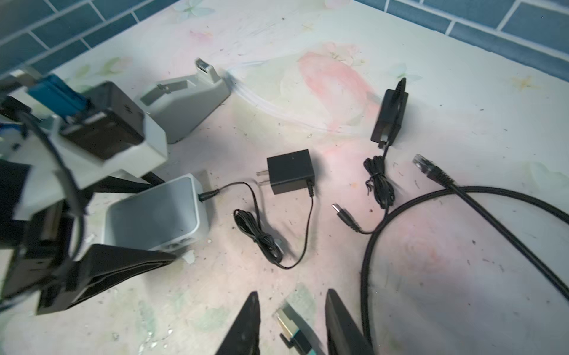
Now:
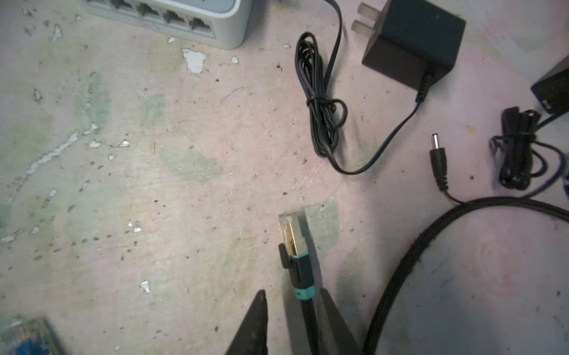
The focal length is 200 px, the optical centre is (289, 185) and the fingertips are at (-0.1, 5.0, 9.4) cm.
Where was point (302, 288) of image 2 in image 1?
[306, 353]
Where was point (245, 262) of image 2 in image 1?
out of view
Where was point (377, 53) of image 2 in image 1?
[277, 189]
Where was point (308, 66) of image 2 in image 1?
[243, 225]
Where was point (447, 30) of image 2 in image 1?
[301, 160]
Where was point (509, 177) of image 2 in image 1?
[381, 203]
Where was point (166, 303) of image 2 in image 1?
out of view
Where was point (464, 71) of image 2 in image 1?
[330, 158]
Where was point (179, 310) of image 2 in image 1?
out of view
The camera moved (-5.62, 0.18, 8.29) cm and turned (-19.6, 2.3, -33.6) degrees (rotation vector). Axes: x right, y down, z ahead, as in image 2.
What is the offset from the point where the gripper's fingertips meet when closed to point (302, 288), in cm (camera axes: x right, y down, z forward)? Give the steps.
Same point in image 1: (306, 353)
Lens distortion: small, but non-square pixels can throw off triangulation
Depth ~ 10.8 cm
Right of the camera ~ 0.7 cm
Down from the camera ~ 5.2 cm
From the fingertips = (right, down, depth) - fingertips = (0.7, 5.2, 10.8) - (-0.1, 5.0, 9.4) = (0.8, 0.2, 1.4) cm
If I closed now, would that point be between the fingertips? maybe
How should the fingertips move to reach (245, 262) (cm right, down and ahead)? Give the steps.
Same point in image 1: out of view, so can't triangulate
Depth ~ 11.8 cm
Right of the camera ~ -2.6 cm
Down from the camera ~ 4.3 cm
From the fingertips = (right, down, depth) - fingertips = (-2.6, 4.3, 11.8) - (-0.1, 5.0, 9.4) = (-2.5, -0.7, 2.4) cm
If I closed now, would that point be between the fingertips? no
